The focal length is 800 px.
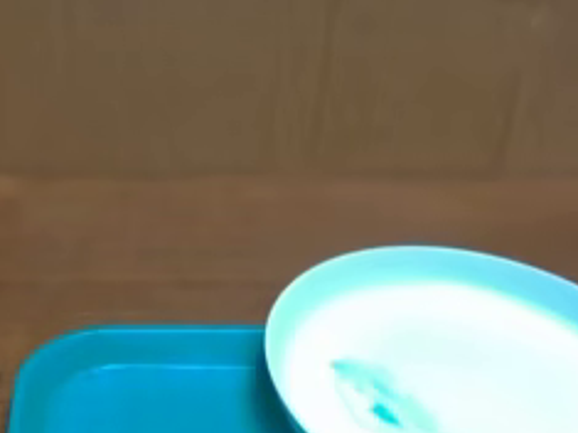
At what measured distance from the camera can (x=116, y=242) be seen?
19.95 inches

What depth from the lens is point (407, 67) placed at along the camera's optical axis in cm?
63.1

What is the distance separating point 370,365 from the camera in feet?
1.297

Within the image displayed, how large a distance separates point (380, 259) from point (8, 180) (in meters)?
0.289

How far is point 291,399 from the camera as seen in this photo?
35.1 cm

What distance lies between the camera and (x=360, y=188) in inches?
24.63

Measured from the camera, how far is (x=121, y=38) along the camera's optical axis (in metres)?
0.576

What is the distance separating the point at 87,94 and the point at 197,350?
26.8 cm

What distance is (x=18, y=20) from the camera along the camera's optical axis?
554 mm

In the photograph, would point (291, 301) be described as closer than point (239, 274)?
Yes

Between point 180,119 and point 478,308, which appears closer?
point 478,308

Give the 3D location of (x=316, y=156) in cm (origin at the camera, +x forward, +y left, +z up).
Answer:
(64.6, -1.8, 4.6)

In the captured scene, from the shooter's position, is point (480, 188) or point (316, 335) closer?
point (316, 335)

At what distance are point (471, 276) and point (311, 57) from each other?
23.5cm

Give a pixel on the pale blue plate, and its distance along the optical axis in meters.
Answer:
(493,392), 0.398 meters

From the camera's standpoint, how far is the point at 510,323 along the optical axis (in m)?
0.436

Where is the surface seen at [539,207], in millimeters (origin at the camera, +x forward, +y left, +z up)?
(625, -173, 4)

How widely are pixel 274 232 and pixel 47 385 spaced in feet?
0.721
